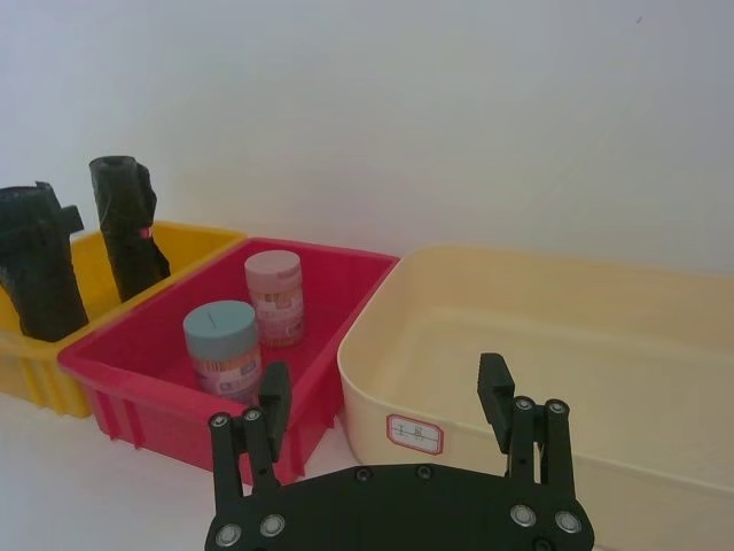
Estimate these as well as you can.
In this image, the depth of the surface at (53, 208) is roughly 0.326 m.
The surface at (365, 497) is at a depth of 0.106 m.
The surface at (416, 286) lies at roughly 0.454 m from the camera.
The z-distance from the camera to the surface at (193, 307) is 0.407 m.
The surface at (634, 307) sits 0.419 m from the camera.
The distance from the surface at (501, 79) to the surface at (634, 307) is 0.245 m.
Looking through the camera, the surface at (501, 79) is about 0.413 m away.
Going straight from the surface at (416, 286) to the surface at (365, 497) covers 0.353 m.
